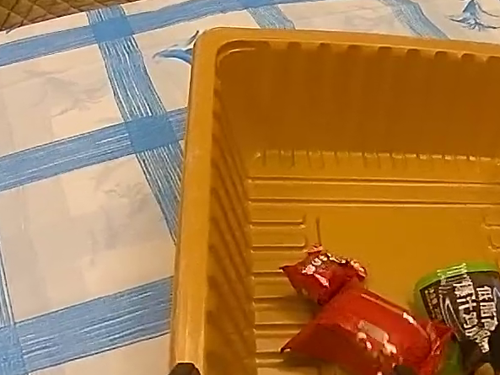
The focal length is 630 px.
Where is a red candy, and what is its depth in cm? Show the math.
Location: (318, 274)
Endpoints: (296, 290), (344, 258)
Size in pixels = sqrt((344 - 296)**2 + (290 - 258)**2) = 58 px
True size ~ 2.7 cm
Depth = focal length * true size / size in pixels = 630 * 2.7 / 58 = 29.3 cm
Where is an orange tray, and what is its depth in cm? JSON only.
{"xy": [411, 156], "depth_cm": 36.1}
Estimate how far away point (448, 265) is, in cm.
31.5
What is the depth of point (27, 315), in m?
0.274
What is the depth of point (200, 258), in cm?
22.5
